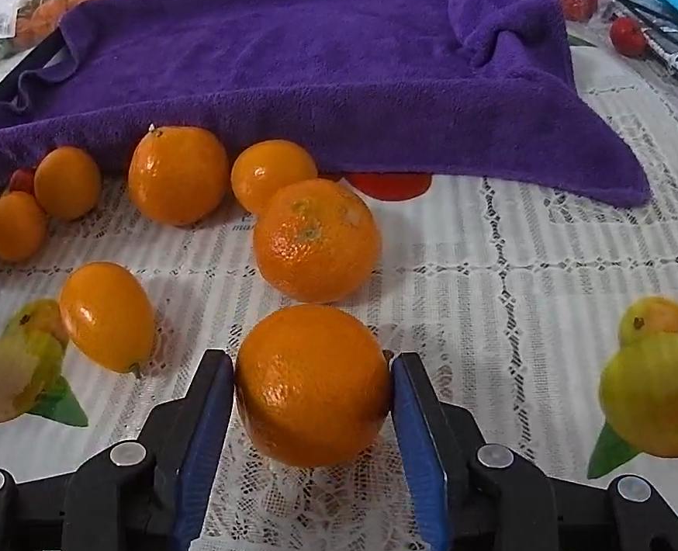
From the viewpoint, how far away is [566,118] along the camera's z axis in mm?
174

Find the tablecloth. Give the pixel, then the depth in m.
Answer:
(536,296), 0.158 m

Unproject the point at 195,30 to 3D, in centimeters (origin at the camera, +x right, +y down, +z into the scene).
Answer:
(-10.7, -18.4, 31.6)

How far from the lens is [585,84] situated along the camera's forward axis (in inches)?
9.11

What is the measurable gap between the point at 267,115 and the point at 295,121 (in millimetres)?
12

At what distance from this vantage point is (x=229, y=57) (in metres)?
0.276

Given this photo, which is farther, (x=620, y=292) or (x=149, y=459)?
(x=620, y=292)

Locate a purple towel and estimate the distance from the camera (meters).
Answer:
[302, 65], 0.258 meters

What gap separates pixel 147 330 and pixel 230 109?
97 millimetres

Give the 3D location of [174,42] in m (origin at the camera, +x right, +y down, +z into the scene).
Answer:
(-0.121, -0.171, 0.308)

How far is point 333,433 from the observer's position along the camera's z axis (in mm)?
108

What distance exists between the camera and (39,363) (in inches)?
6.22

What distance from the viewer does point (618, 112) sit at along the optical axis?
0.706ft

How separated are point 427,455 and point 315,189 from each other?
0.098 meters

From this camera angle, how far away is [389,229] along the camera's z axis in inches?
7.24

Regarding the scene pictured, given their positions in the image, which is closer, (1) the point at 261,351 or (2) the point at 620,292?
(1) the point at 261,351

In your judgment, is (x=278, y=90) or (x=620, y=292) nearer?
(x=620, y=292)

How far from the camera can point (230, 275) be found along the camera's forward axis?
0.585ft

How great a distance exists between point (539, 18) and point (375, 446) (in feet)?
0.677
